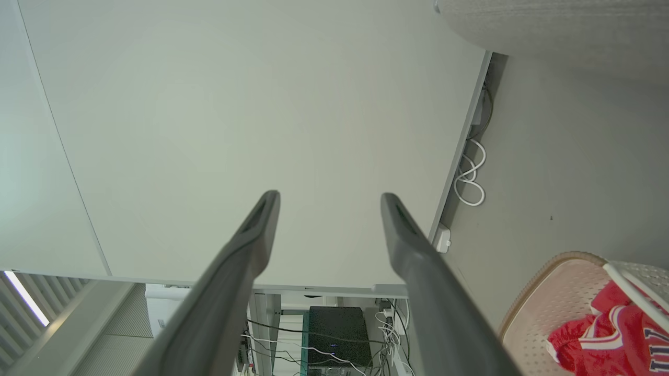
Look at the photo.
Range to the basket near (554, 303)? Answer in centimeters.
Approximately 40.9 cm.

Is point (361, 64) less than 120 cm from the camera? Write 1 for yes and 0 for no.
1

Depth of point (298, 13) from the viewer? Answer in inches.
About 23.1 in from the camera.

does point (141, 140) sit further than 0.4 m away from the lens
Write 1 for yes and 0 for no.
1

